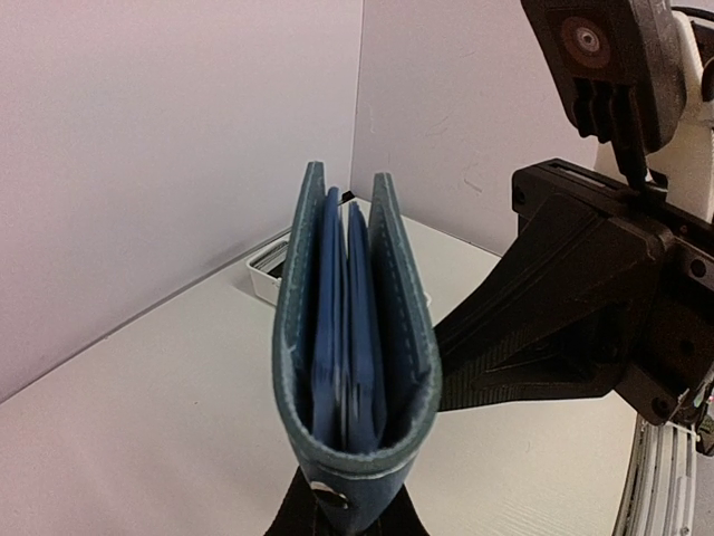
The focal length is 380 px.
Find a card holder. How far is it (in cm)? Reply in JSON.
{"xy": [355, 463], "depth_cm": 4.4}
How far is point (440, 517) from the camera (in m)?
0.33
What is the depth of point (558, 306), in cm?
9.2
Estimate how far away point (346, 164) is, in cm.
89.3
